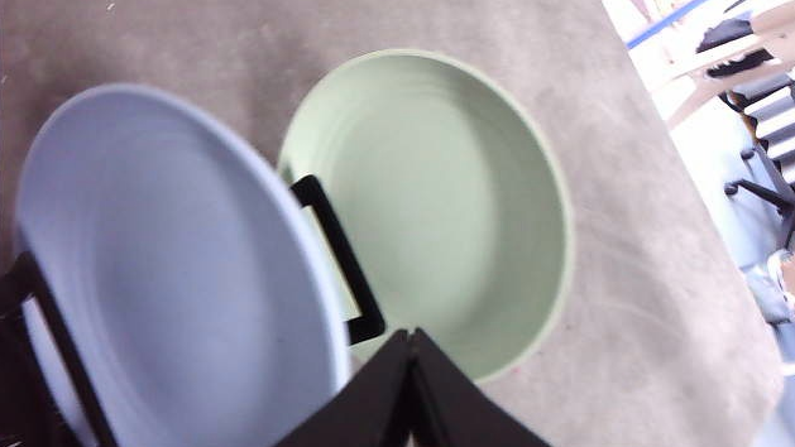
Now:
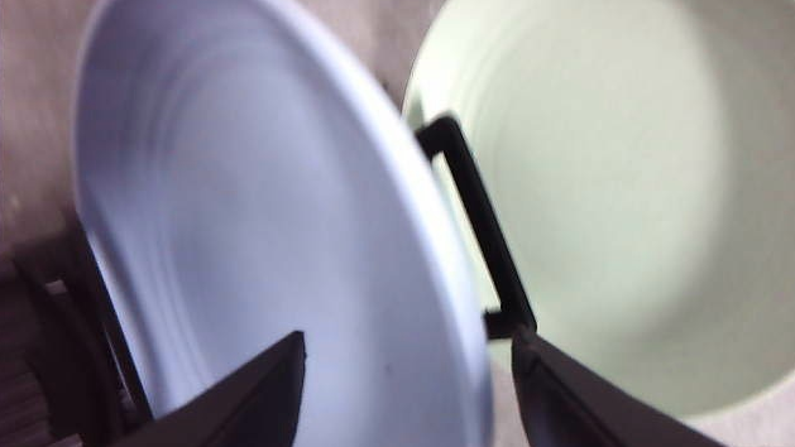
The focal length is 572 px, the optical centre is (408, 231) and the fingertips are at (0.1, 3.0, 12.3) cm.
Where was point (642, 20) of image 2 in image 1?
[436, 114]
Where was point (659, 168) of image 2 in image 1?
[456, 209]
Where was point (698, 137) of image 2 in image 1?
[477, 189]
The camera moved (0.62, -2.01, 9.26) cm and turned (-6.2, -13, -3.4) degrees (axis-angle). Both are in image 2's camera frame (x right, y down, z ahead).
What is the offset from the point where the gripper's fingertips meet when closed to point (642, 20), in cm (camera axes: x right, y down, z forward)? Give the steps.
In image 1: (436, 114)
Lens distortion: small
Corrected for the turn = (436, 114) rotated by (6.2, 13, 3.4) degrees = (582, 47)
Shift in x = 582 - 642 = -60 px
Pixels from centre = 582 - 408 = 174 px
Depth = (focal length * move right - pixels from centre * move ahead) / shift = (572 * 0.62 - 174 * 9.26) / (-60) = (354.64 - 1611.24) / (-60) = -1256.6 / (-60) = 20.9 cm
Right of the camera = (x - centre x) * depth / focal length = (642 - 408) * 20.9 / 572 = 8.5 cm
Down from the camera = (y - centre y) * depth / focal length = (20 - 231) * 20.9 / 572 = -7.7 cm
From the fingertips = (right, down, depth) - fingertips = (8.5, -7.7, 20.9) - (0.1, 3.0, 12.3) = (8.4, -10.7, 8.6) cm
Would closing now pinch that exact spot? no
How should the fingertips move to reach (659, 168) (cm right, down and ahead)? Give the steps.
In image 1: (456, 209)
Lens distortion: small
Corrected for the turn = (456, 209) rotated by (6.2, 13, 3.4) degrees = (596, 151)
Shift in x = 596 - 659 = -63 px
Pixels from centre = 596 - 408 = 188 px
Depth = (focal length * move right - pixels from centre * move ahead) / shift = (572 * 0.62 - 188 * 9.26) / (-63) = (354.64 - 1740.88) / (-63) = -1386.24 / (-63) = 22.0 cm
Right of the camera = (x - centre x) * depth / focal length = (659 - 408) * 22.0 / 572 = 9.7 cm
Down from the camera = (y - centre y) * depth / focal length = (168 - 231) * 22.0 / 572 = -2.4 cm
From the fingertips = (right, down, depth) - fingertips = (9.7, -2.4, 22.0) - (0.1, 3.0, 12.3) = (9.6, -5.4, 9.7) cm
Would closing now pinch that exact spot? no
